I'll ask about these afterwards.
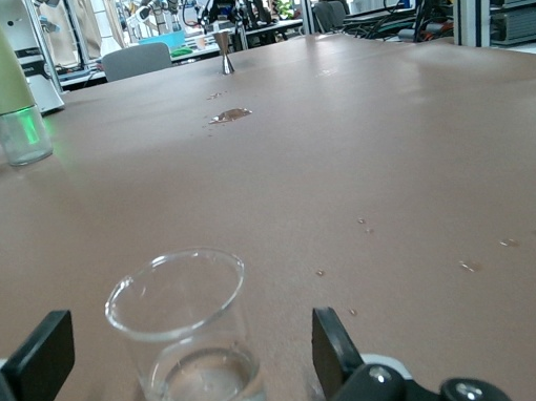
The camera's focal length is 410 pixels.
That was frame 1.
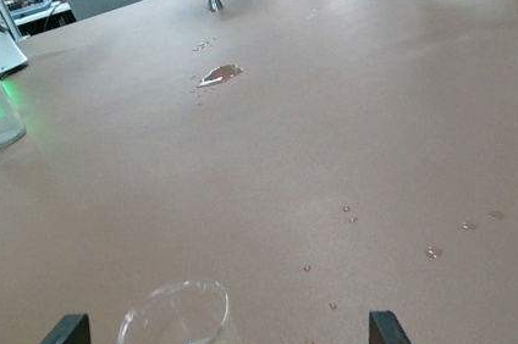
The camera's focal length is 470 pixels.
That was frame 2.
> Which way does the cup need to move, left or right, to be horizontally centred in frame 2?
right
